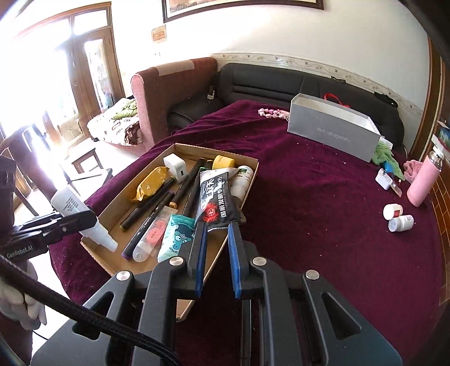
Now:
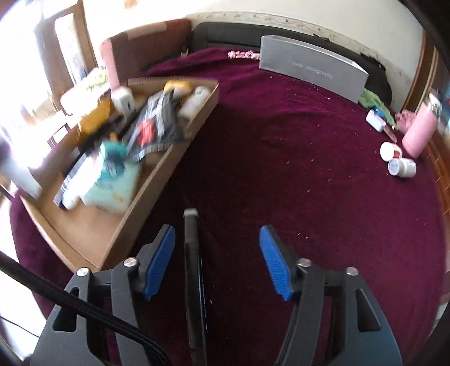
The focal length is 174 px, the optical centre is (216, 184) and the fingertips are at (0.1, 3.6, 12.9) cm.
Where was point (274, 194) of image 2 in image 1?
[297, 258]
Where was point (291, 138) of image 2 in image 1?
[312, 211]
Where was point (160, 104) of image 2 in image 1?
[220, 187]
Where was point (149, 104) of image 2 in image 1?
[204, 178]
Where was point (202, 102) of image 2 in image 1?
[248, 182]
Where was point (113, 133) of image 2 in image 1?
[174, 202]
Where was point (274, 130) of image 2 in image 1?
[300, 203]
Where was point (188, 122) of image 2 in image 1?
[241, 205]
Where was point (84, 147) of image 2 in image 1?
[143, 205]
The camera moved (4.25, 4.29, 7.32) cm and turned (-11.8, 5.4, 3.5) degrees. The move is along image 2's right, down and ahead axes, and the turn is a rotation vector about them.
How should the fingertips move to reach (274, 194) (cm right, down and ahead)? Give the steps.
Match in image 1: (297, 258)
Lens distortion: too large to triangulate
Depth by eye ≈ 16.8 cm
Right of the camera ≈ 5.8 cm
Down from the camera ≈ 1.0 cm
Offset = (right, down, depth) - fingertips = (5.8, 1.0, 16.8) - (0.1, 3.6, 12.9) = (5.7, -2.6, 3.9) cm
Between the fingers? no
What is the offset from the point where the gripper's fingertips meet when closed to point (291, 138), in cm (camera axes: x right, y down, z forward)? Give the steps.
Match in image 1: (312, 211)
Lens distortion: too large to triangulate
Depth by eye ≈ 21.6 cm
Right of the camera ≈ 10.3 cm
Down from the camera ≈ -6.3 cm
Offset = (right, down, depth) - fingertips = (10.3, -6.3, 21.6) - (0.1, 3.6, 12.9) = (10.2, -9.9, 8.7) cm
Between the fingers? no
